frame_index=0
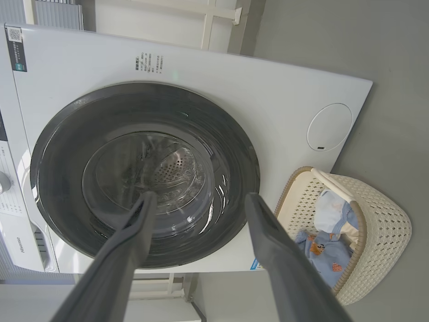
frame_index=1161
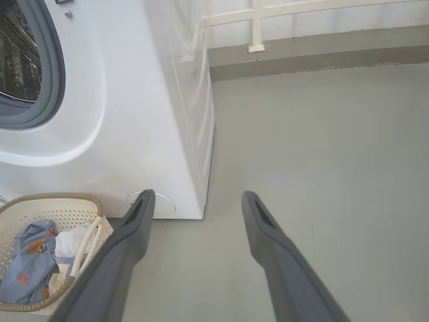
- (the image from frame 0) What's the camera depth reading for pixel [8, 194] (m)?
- about 0.465 m
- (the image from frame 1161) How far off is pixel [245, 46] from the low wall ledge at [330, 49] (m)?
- about 0.346 m
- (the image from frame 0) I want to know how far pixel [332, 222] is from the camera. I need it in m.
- about 0.510 m
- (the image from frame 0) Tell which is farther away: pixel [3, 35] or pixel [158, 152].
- pixel [158, 152]
